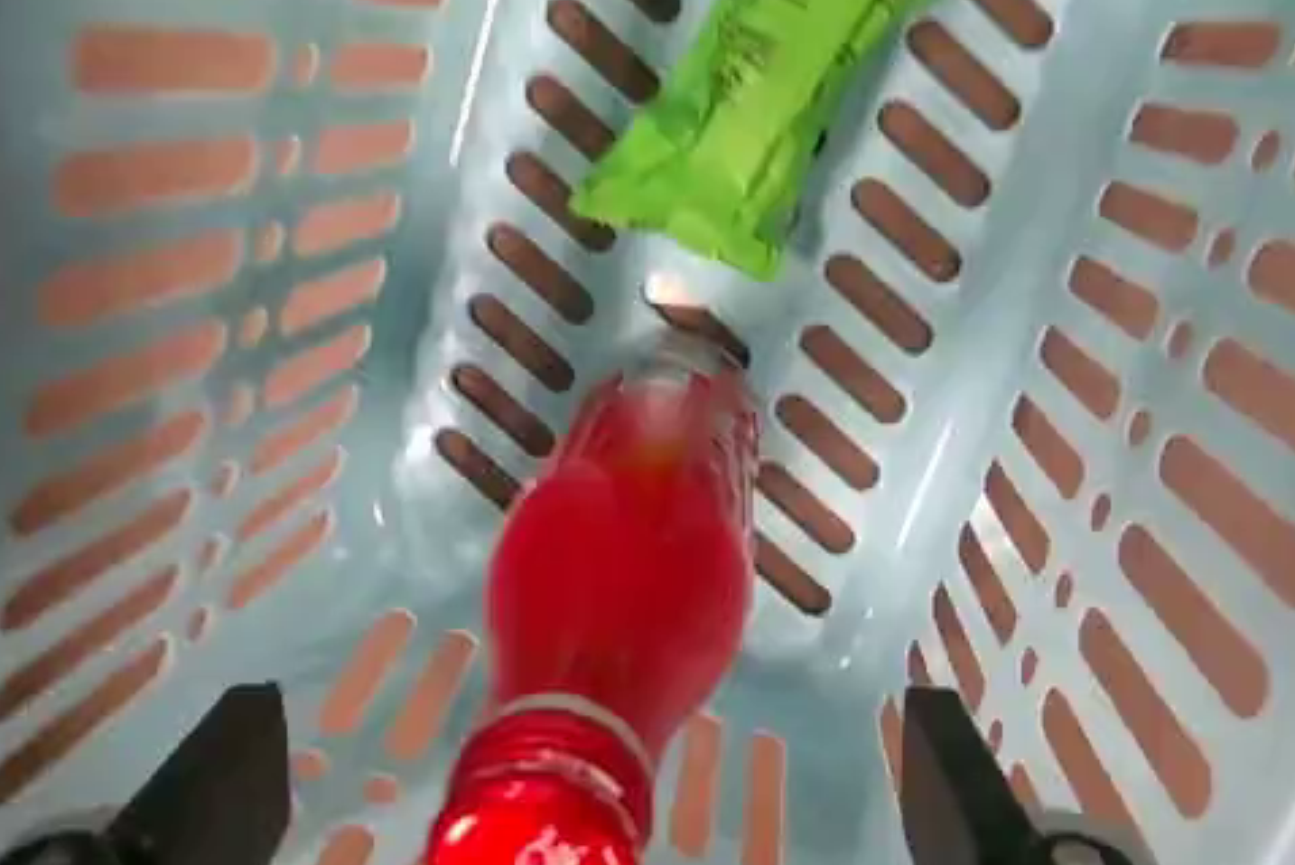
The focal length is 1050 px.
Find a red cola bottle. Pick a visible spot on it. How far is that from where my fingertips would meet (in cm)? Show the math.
Where the fingertips would meet: pixel (601, 698), depth ≈ 15.6 cm
Red cola bottle: pixel (600, 625), depth ≈ 17.2 cm
Forward = object depth − fingertip depth = 17.2 − 15.6 = 1.6 cm
Right of the fingertips ≈ -0.1 cm
Down from the fingertips ≈ -0.6 cm
Distance = √(forward² + right² + down²) = √(1.6² + (-0.1)² + (-0.6)²) = 1.7 cm
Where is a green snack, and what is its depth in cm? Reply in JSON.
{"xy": [797, 14], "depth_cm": 23.4}
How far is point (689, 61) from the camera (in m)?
0.26
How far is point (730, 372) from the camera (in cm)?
29.2
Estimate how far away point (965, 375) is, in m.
0.29
